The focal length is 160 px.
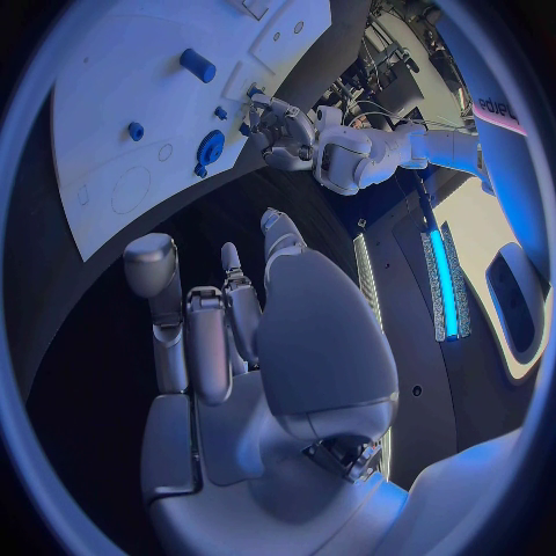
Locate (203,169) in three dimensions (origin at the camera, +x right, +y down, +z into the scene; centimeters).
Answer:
(-13.6, -16.7, 25.6)

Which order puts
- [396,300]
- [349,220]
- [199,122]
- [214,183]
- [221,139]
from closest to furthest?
[199,122], [221,139], [214,183], [396,300], [349,220]

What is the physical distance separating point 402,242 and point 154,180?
7.317 feet

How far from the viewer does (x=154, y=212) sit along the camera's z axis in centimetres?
23.4

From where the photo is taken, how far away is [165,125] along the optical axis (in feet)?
0.404

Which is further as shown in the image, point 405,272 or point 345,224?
point 345,224

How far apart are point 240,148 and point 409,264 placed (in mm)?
1807

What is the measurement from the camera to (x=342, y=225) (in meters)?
2.521

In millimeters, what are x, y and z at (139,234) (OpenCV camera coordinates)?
(-251, -65, 223)

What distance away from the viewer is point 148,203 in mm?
196

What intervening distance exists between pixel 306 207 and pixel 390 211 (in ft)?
5.077

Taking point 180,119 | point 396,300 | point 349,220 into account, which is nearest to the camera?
point 180,119

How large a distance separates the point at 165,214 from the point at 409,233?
7.533 ft

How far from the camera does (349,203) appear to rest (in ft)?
8.005

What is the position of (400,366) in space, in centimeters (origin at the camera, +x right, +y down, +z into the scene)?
(99.4, 55.9, 91.1)

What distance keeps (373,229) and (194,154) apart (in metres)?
2.671

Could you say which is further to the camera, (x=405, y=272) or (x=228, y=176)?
(x=405, y=272)

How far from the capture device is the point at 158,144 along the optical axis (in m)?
0.138

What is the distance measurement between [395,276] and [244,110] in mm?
1821

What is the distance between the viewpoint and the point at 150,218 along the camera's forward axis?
0.230 metres

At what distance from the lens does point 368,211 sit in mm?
2303

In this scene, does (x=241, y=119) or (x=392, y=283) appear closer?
(x=241, y=119)

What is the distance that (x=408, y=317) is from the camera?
41.49 inches
